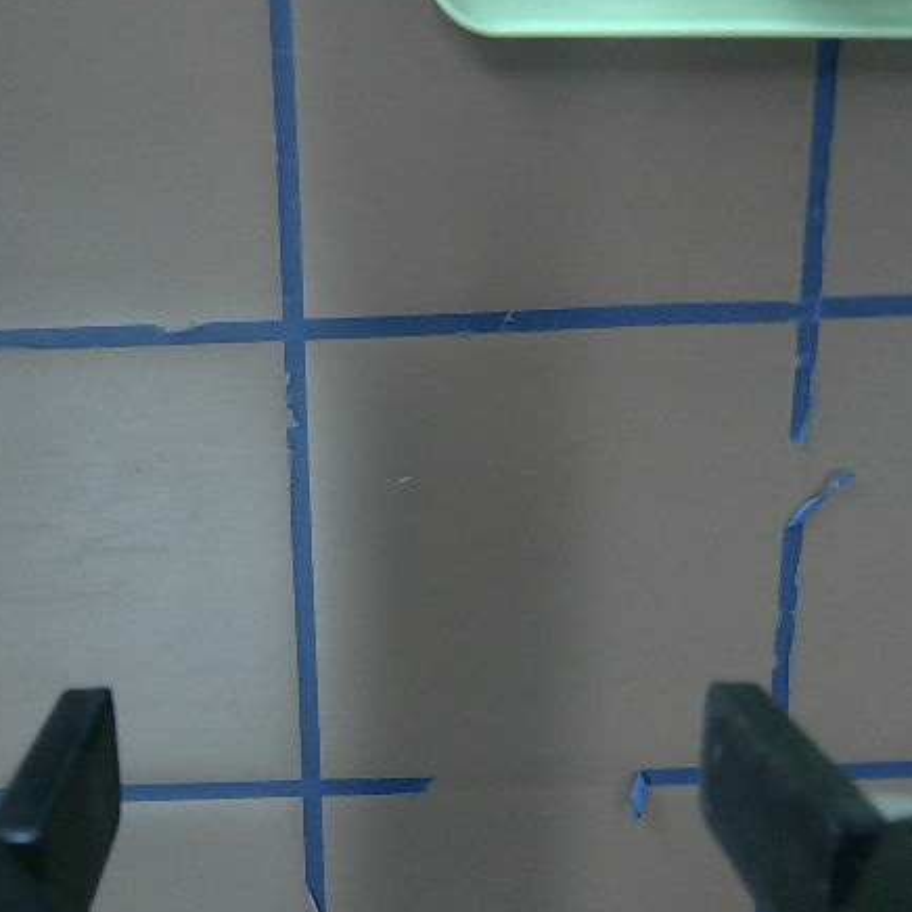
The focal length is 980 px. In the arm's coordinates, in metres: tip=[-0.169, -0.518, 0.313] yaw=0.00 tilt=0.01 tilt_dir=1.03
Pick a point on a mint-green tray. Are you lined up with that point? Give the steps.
Mint-green tray: pixel (490, 5)
Spot straight below the gripper: (371, 428)
Gap right in the picture ≈ 0.054 m
Gap up in the picture ≈ 0.184 m
Picture right, in the arm's axes = (cos(yaw), sin(yaw)) = (cos(0.00), sin(0.00)) = (1.000, 0.000)
Picture up, in the arm's axes = (-sin(yaw), cos(yaw)) = (0.000, 1.000)
Move = gap right × picture right + gap up × picture up = 0.054 × (1.000, 0.000) + 0.184 × (0.000, 1.000) = (0.054, 0.184) m
Goal = tip + move = (-0.169, -0.518) + (0.054, 0.184) = (-0.115, -0.334) m
Distance to move = √(0.054² + 0.184²) = 0.192 m
Lined up (within 0.02 m)? 0.192 ≥ 0.02, so no
